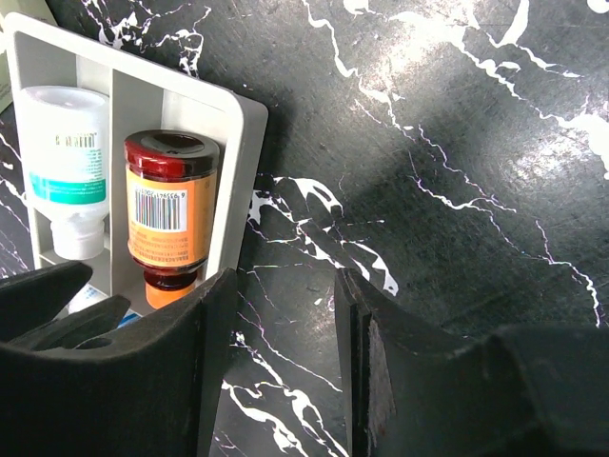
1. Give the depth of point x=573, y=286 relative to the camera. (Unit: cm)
About 15.7 centimetres
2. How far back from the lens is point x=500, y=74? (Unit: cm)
About 13.9 centimetres
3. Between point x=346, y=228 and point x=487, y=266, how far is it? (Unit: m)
About 0.067 metres
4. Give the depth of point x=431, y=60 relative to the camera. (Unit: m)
About 0.147 metres
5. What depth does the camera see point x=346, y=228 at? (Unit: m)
About 0.190 metres
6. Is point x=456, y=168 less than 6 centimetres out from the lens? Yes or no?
No
